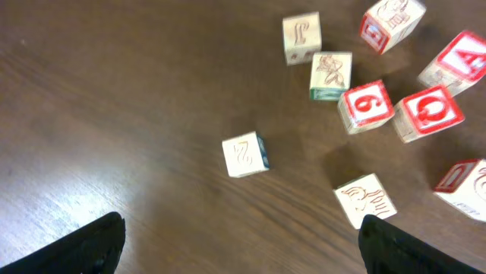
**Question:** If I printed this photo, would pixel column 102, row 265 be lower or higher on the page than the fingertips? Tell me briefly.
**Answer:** Pixel column 102, row 265 is lower in the photo.

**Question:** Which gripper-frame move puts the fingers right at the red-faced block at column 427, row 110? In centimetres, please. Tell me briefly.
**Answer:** 13.6 cm to the right, 1.4 cm up and 9.9 cm forward, relative to the hand.

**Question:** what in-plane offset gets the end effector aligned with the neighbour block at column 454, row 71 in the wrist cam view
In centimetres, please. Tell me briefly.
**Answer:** Translate 15.9 cm to the right and 3.9 cm up.

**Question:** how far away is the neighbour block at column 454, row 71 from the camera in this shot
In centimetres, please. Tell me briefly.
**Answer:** Somewhere near 18.3 cm.

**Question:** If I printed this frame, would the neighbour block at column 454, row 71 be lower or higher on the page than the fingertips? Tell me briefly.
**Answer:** In the frame, the neighbour block at column 454, row 71 appears higher than the fingertips.

